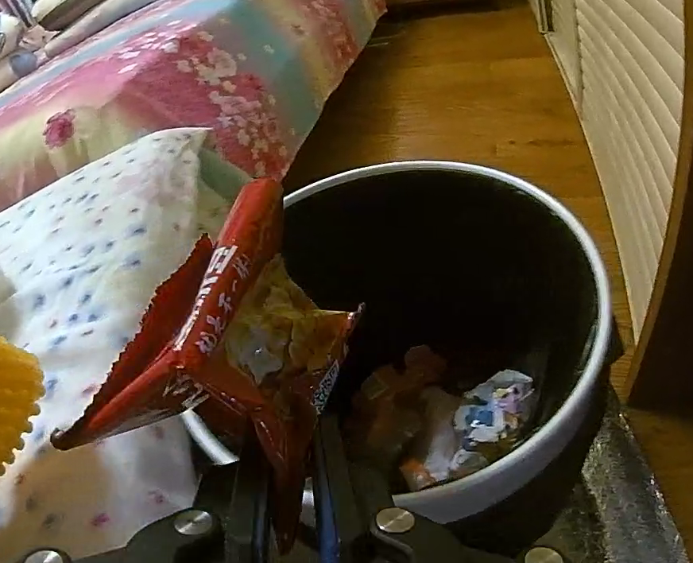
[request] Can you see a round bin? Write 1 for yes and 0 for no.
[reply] 1
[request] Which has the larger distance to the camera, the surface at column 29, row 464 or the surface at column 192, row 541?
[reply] The surface at column 29, row 464
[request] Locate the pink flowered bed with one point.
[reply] column 149, row 74
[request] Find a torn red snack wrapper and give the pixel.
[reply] column 228, row 360
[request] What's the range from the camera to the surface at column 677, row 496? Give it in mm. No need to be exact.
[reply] Approximately 461mm
